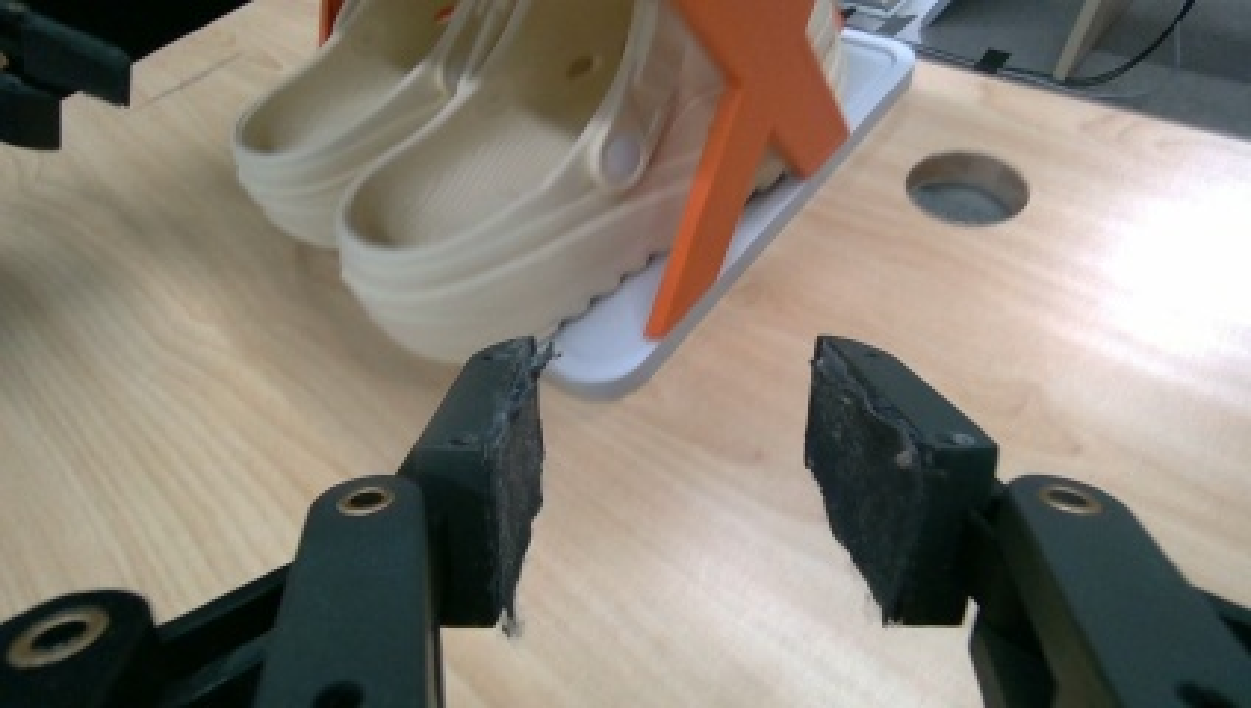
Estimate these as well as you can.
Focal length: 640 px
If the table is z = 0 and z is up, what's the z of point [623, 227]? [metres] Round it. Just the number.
0.04

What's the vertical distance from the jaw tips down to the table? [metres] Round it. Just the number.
0.11

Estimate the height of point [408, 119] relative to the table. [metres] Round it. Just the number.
0.06

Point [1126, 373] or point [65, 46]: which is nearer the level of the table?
point [1126, 373]

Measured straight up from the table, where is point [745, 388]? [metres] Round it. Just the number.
0.00

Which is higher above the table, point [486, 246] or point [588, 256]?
point [486, 246]

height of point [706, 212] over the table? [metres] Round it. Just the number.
0.05

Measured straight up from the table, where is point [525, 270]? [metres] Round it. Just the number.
0.05

